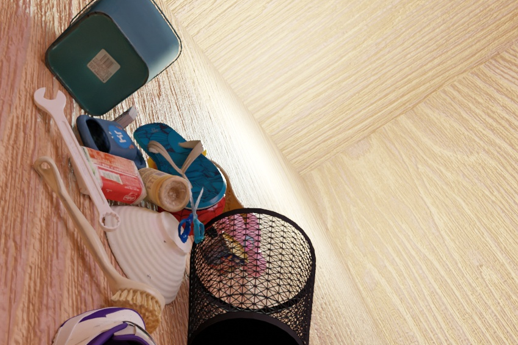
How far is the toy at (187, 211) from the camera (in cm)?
106.3
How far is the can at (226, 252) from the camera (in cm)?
115.0
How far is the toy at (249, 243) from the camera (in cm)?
128.9
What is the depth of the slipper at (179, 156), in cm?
103.1
